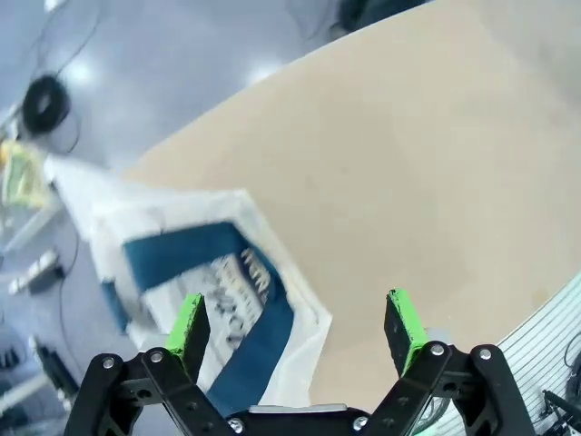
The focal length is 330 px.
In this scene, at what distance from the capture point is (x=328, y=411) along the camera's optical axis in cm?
7.7

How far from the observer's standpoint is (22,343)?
1445mm

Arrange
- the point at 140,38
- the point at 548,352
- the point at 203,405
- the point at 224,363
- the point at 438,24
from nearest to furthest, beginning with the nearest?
the point at 203,405 → the point at 224,363 → the point at 438,24 → the point at 548,352 → the point at 140,38

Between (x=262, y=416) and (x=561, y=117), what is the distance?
712 millimetres

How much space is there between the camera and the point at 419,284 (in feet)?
1.601

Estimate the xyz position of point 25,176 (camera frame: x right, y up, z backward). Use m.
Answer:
(-1.191, 0.204, -1.127)

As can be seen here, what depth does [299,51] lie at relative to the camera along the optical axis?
1343mm

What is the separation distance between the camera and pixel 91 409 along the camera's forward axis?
69 millimetres

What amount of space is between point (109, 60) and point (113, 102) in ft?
0.837

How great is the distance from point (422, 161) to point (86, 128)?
5.184ft

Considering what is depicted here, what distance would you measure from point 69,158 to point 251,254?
1530mm

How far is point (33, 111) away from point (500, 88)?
2.090 m

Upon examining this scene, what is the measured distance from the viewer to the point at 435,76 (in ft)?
1.558

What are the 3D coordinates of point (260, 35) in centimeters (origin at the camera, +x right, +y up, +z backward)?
(-14.1, 85.9, -134.9)

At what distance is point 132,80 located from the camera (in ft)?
4.518

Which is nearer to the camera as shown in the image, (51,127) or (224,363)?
(224,363)

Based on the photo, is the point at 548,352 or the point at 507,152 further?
the point at 548,352

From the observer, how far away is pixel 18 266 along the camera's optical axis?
4.715 ft

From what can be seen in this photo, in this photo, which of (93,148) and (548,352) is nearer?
(548,352)

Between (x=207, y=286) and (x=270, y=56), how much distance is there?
1329mm

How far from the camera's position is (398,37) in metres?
0.475

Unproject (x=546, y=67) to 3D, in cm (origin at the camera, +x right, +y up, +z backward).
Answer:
(51.1, 30.9, -46.0)

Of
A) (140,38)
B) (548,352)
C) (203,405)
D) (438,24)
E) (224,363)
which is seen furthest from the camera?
(140,38)
